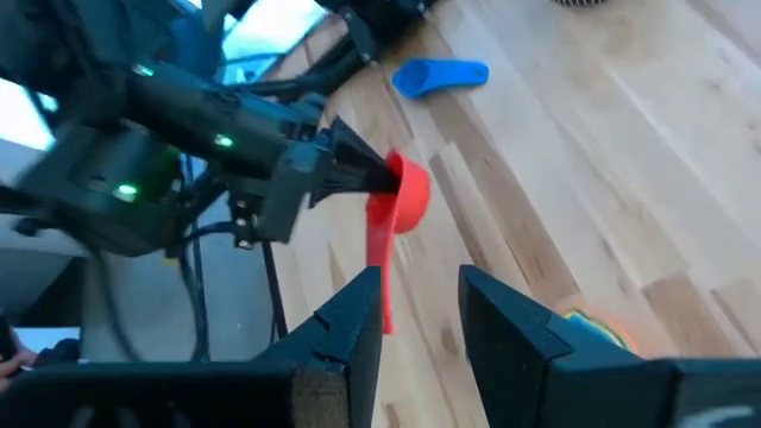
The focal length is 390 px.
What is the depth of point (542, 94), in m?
0.443
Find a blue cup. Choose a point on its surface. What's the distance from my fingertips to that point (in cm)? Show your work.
Where the fingertips would meet: pixel (425, 280), depth ≈ 10.9 cm
Blue cup: pixel (440, 77), depth ≈ 50.9 cm
Forward = object depth - fingertip depth = 50.9 - 10.9 = 40.0 cm
Right of the fingertips ≈ 5.9 cm
Down from the fingertips ≈ -20.0 cm
Straight-line distance = sqrt(forward^2 + right^2 + down^2) = sqrt(40.0^2 + 5.9^2 + (-20.0)^2) = 45.1 cm
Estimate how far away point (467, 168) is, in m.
0.478
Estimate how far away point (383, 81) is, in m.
0.598
